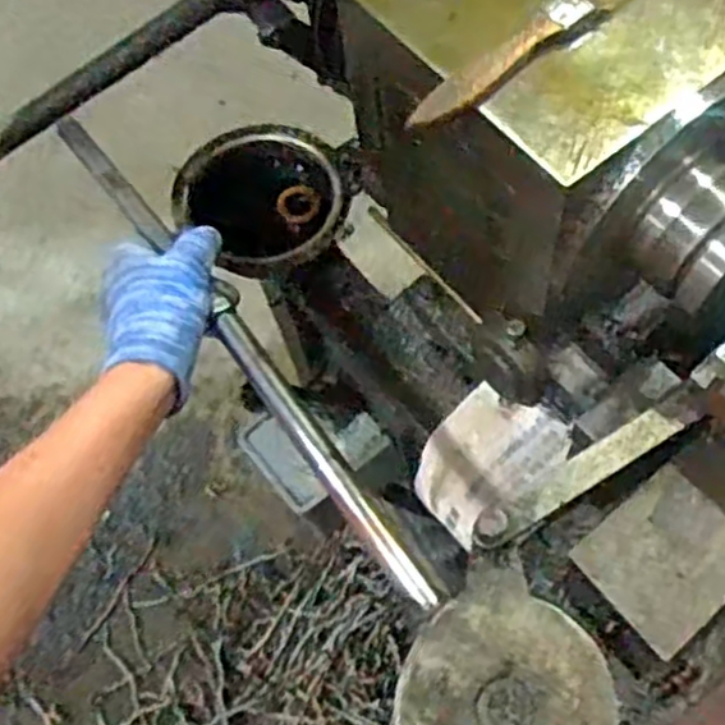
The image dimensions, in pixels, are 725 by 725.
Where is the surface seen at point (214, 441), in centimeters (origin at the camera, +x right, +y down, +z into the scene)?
(-22.9, 12.1, 143.9)

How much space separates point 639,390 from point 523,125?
18.6 centimetres

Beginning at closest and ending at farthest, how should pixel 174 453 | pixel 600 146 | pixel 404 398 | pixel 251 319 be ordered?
pixel 600 146, pixel 404 398, pixel 251 319, pixel 174 453

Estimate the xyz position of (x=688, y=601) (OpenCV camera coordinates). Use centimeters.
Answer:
(16.0, 11.7, 43.2)

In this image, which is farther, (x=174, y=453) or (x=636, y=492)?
(x=174, y=453)

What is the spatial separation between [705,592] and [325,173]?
432mm

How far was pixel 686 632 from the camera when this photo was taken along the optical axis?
42.5 centimetres

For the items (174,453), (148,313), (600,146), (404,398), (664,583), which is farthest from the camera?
(174,453)

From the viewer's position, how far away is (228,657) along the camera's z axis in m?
1.29

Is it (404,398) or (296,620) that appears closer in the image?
(404,398)

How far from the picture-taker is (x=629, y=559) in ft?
1.45

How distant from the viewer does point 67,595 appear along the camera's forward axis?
135.0cm

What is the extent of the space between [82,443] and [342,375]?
0.29m

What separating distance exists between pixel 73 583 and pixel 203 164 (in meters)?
0.87

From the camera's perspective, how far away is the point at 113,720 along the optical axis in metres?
1.29

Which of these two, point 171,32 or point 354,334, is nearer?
point 171,32

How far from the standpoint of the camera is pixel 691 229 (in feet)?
1.39

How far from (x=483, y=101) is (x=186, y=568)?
112.0 cm

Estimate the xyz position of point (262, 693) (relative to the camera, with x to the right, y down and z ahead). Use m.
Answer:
(-0.128, 0.437, 1.237)

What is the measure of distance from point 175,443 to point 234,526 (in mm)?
158

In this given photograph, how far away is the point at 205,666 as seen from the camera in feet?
4.31

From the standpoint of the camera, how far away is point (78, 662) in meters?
1.34

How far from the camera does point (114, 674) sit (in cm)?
132.5
